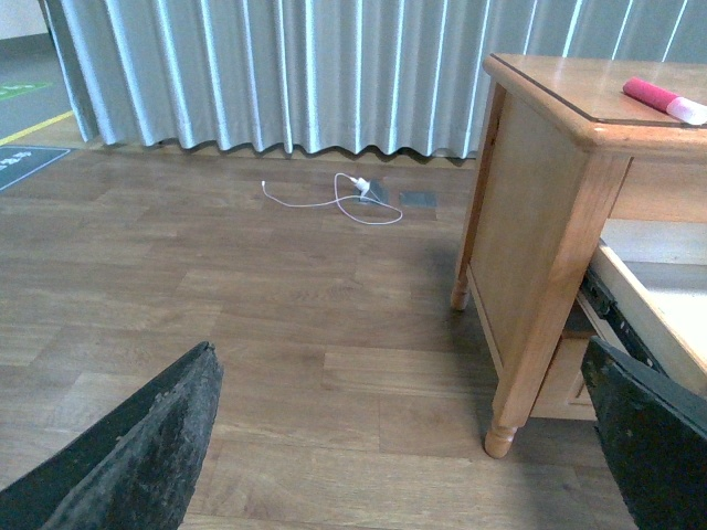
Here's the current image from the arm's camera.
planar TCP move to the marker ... right: 0.274 metres and up: 0.003 metres
